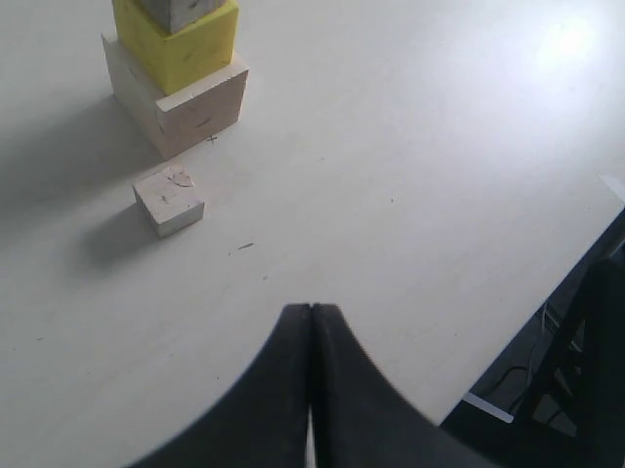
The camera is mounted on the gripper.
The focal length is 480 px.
> Which is the more distant of pixel <292, 427> and pixel <296, 42>?
Pixel <296, 42>.
> Depth reading at pixel <53, 262>? Roughly is fine.
~369 mm.
> What is the distance between the camera and pixel <203, 285>? Roughly is fine.
~391 mm.
> I want to know how far pixel <203, 285> is from pixel <292, 427>. Roughly is fine.
~336 mm.
> What's the camera's distance to pixel <141, 386>? Roughly is fine.
~355 mm.
